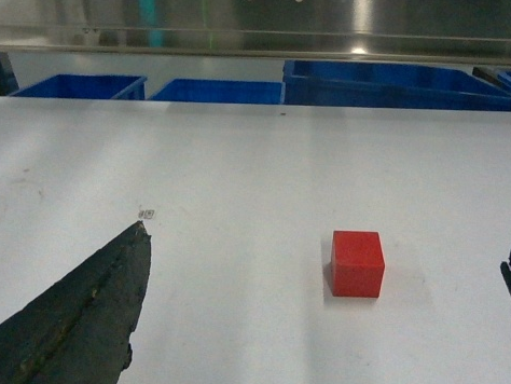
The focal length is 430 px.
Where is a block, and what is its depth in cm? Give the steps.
Pixel: (358, 262)
Edges: (357, 231), (357, 297)
Apparent size = 297 - 231 = 66 px
Actual size: about 4.9 cm
Distance from the camera = focal length * actual size / apparent size = 430 * 4.9 / 66 = 31.9 cm
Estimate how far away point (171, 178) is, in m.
0.456
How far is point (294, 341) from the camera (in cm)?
29.9
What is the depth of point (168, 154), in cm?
49.5
